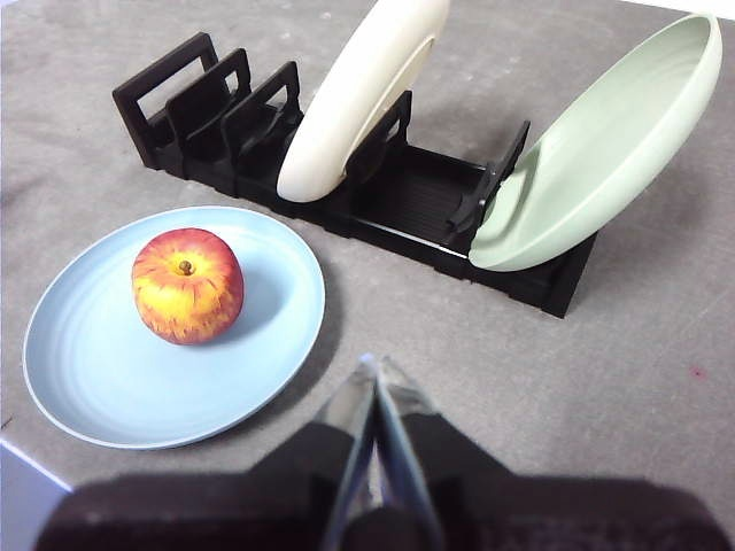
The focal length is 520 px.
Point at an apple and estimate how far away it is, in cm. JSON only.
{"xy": [187, 274], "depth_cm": 32.3}
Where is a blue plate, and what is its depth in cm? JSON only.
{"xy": [116, 385], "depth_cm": 33.8}
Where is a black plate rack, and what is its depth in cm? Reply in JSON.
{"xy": [409, 200], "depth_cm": 44.9}
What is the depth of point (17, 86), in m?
0.60
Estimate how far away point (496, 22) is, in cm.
65.7
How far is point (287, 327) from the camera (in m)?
0.37
